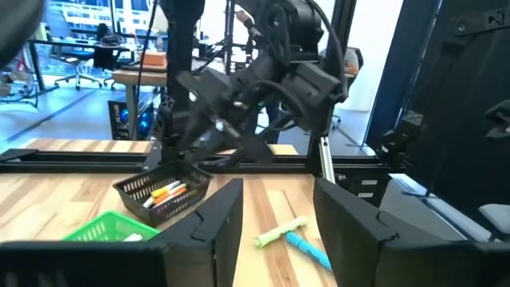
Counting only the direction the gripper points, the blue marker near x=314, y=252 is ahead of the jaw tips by 0.238 metres.
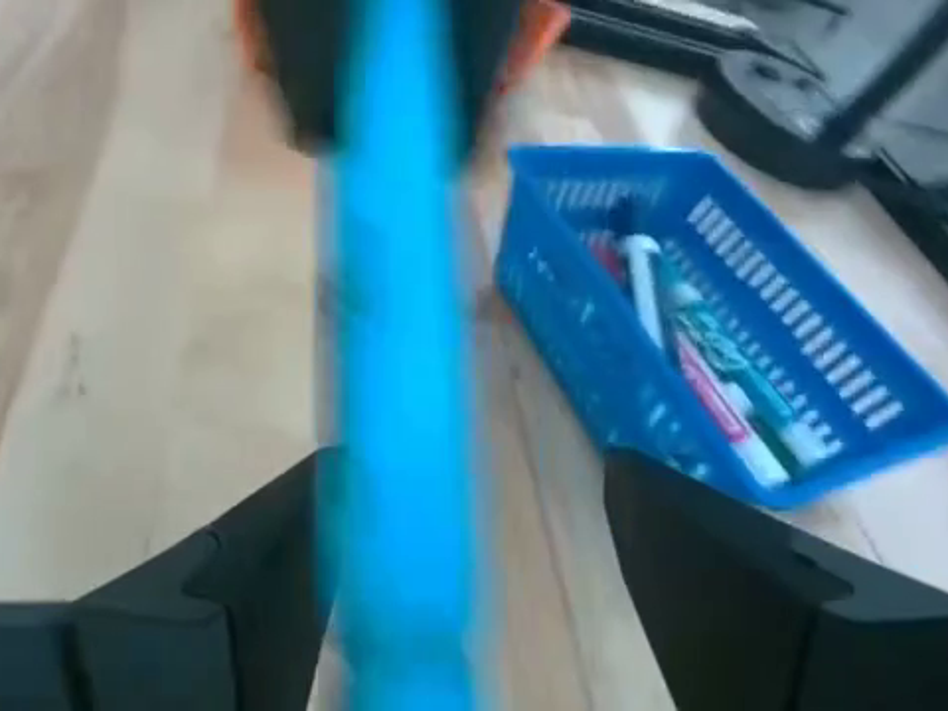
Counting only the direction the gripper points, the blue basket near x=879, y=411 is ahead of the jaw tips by 0.117 metres.
